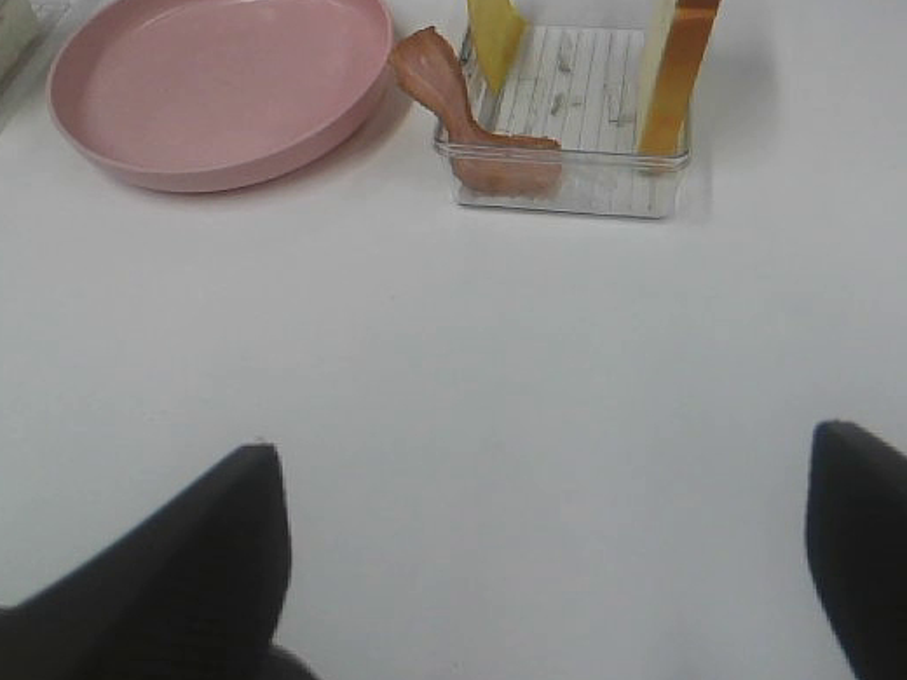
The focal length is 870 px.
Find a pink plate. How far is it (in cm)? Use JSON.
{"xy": [220, 61], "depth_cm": 56.2}
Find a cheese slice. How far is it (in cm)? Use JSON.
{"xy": [489, 0], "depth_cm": 52.7}
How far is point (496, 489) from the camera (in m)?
0.374
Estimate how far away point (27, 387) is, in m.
0.416
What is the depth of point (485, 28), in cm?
52.5
